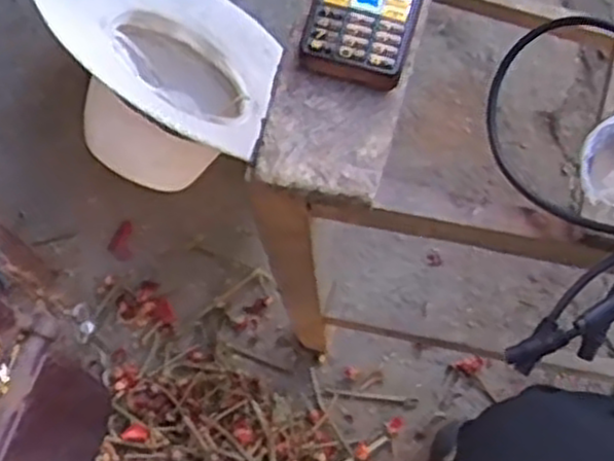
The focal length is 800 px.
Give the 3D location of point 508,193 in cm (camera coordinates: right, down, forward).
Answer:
(22.7, -4.1, 88.9)

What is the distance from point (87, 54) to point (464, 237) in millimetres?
411

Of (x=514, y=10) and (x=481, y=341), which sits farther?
(x=514, y=10)

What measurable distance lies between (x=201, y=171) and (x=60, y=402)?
315 millimetres

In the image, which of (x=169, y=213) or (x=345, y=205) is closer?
(x=345, y=205)

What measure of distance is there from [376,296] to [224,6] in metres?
0.39

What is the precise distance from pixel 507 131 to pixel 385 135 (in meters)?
0.50

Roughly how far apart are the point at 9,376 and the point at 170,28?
531 millimetres

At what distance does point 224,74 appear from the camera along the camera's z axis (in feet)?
2.96

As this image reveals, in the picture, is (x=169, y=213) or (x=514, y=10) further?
(x=169, y=213)

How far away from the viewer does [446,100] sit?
910 mm

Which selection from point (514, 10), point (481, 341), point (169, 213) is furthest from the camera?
point (169, 213)

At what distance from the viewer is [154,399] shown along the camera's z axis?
2.642ft

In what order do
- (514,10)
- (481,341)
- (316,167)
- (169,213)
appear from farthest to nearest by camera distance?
(169,213), (514,10), (481,341), (316,167)

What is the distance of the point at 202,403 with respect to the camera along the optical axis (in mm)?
795

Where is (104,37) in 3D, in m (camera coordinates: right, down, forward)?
(-0.192, -0.183, 0.768)

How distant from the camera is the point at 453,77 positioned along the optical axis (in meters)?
0.93

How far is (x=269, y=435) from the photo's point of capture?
76.2 cm

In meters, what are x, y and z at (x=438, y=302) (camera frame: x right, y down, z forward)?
(0.142, 0.077, 0.853)

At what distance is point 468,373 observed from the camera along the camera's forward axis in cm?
81.2

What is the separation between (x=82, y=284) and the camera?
0.87m

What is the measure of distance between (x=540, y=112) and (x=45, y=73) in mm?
579

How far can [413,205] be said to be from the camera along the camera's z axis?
1.430ft
